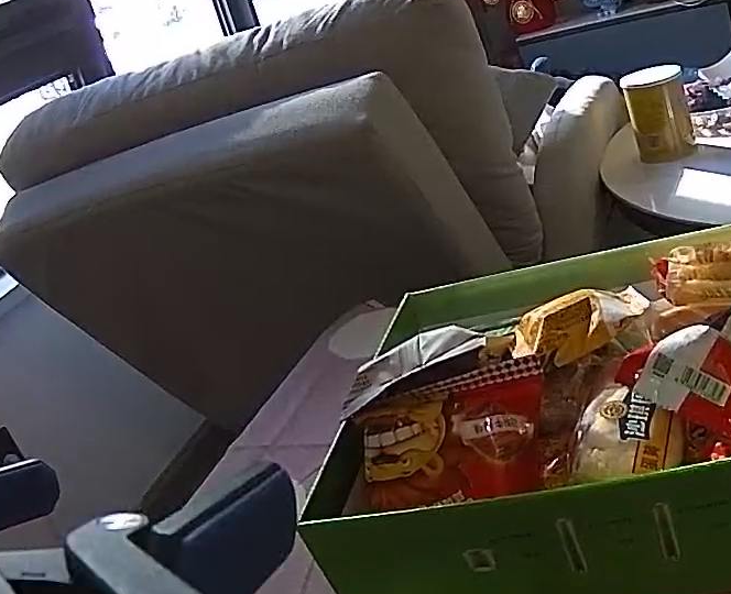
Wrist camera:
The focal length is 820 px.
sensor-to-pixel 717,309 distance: 317 millimeters
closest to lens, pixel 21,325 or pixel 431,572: pixel 431,572
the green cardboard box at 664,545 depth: 278 millimeters
